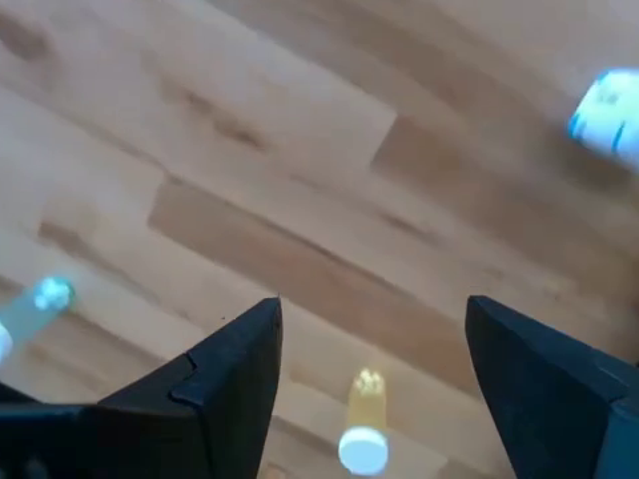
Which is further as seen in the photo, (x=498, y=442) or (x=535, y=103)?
(x=498, y=442)

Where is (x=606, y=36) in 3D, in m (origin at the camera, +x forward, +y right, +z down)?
(0.199, 0.138, -0.098)

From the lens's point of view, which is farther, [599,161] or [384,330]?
[384,330]

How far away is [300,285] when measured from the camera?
270mm

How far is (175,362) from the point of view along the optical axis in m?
0.070

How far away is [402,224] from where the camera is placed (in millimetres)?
247

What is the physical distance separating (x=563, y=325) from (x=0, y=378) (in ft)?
1.317

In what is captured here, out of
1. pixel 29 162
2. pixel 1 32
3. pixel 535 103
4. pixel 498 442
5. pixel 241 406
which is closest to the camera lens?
pixel 241 406

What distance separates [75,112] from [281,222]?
132 mm

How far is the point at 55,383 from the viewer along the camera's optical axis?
0.327m

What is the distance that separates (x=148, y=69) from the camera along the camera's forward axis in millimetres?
235

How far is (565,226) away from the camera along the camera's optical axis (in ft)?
0.771

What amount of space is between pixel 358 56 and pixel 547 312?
7.29 inches

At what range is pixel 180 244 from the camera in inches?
10.65

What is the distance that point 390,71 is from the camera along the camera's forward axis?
0.717 ft

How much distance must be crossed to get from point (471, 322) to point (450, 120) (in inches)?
5.89

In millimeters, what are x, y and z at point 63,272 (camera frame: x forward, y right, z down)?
(290, -169, 21)
